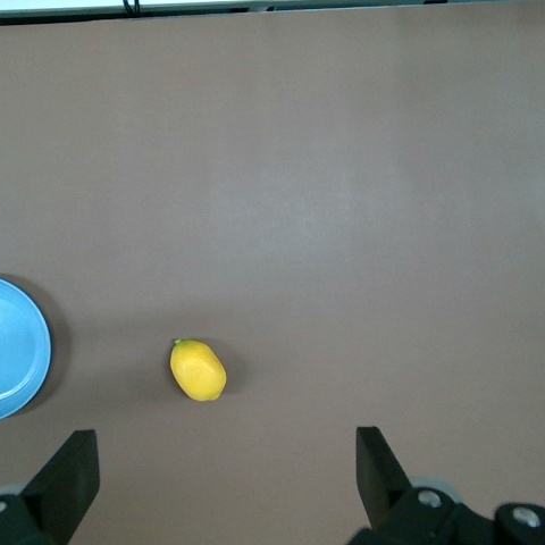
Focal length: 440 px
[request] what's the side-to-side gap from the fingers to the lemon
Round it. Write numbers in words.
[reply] left by six centimetres
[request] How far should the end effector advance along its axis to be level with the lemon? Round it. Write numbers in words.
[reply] thirty-eight centimetres
